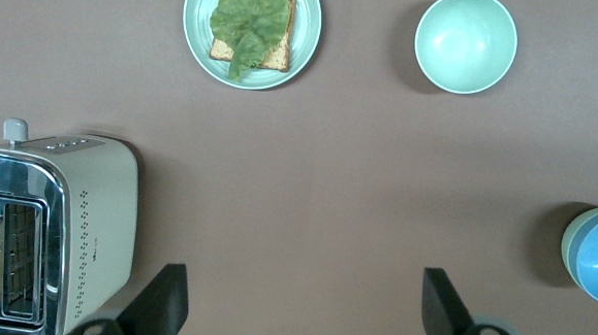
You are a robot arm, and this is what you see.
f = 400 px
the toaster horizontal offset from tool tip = left by 11.5 inches
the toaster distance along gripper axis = 11.4 inches
